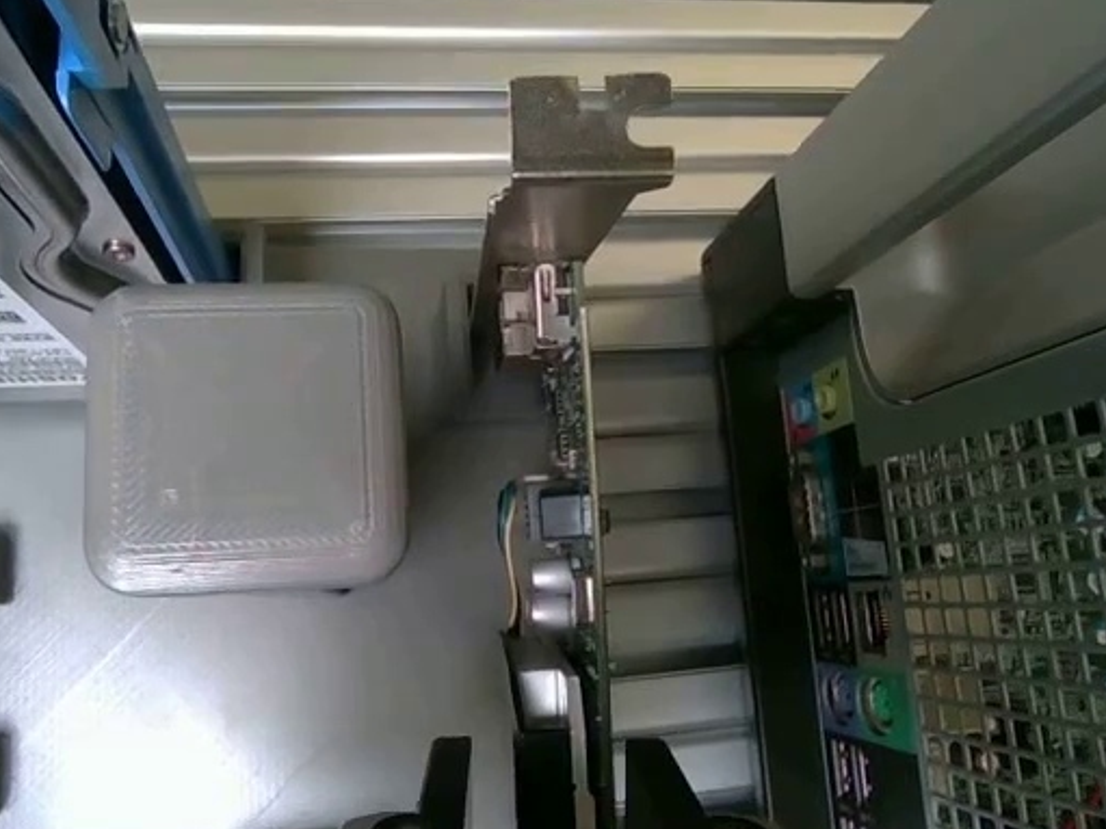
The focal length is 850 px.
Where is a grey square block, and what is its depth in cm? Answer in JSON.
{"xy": [245, 438], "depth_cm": 7.4}
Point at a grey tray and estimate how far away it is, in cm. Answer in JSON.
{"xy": [338, 721], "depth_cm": 20.4}
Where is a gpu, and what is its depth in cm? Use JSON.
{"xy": [559, 546], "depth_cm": 14.3}
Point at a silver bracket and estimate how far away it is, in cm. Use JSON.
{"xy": [578, 156], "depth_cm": 9.7}
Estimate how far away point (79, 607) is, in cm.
20.0
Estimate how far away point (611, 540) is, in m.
0.227
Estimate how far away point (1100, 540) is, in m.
0.125
